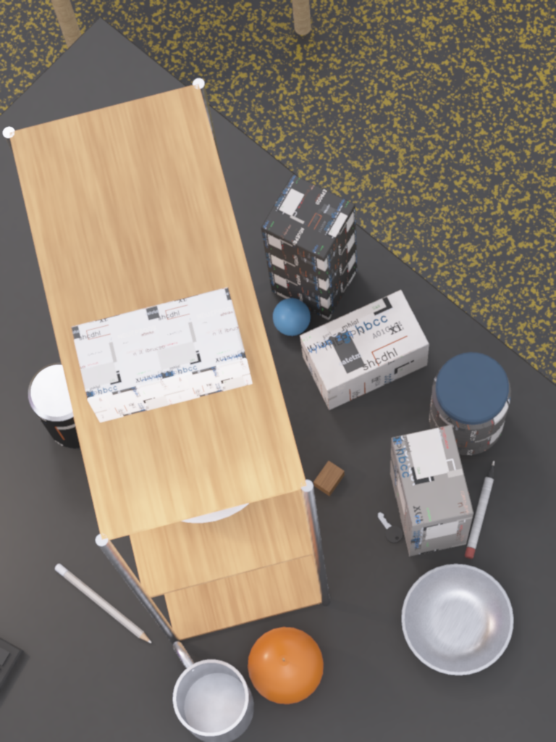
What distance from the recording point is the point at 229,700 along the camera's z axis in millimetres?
1866

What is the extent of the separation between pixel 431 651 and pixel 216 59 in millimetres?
1390

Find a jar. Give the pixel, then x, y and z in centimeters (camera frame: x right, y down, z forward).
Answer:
(470, 401), at (20.4, 3.2, 181.9)

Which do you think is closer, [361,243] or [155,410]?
[155,410]

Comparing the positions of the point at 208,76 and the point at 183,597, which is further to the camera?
the point at 208,76

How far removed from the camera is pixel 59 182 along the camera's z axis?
4.852 ft

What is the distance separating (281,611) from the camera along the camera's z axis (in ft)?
6.198

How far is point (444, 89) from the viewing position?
2.900 meters

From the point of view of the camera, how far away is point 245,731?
73.19 inches

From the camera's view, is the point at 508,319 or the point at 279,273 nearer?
the point at 279,273

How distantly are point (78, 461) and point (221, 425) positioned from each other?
1.924 ft

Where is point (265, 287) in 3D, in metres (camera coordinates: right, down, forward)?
(-0.015, -0.098, 2.012)

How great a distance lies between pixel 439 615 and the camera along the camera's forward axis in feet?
6.171

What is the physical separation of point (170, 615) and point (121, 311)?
55.5 centimetres

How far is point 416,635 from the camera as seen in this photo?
1.866m

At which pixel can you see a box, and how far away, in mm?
[161, 355], 1356 mm

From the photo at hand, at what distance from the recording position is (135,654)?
1.890m

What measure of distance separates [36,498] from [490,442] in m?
0.514

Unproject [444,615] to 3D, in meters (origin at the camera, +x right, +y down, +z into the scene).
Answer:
(0.182, 0.267, 1.881)
